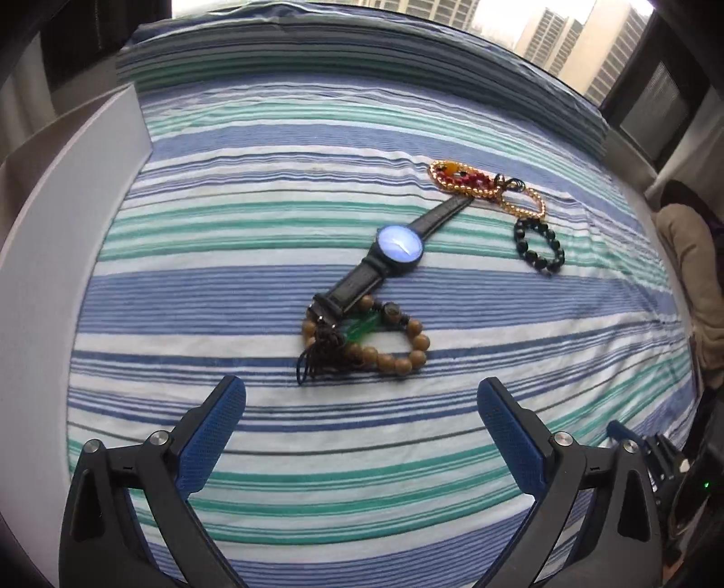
Would you say the black-strapped watch at pixel (399, 244) is behind the striped bedsheet at pixel (226, 290), depth-wise, from the camera's view? Write 1 for yes and 0 for no.
=> 1
Range to point (533, 200)? A rough figure will do.
=> 30 cm
How much farther off is point (554, 179) than point (284, 274)? A rough figure will do.
=> 15 cm
Point (451, 81) is how far from the camera? A rough figure will do.
=> 40 cm
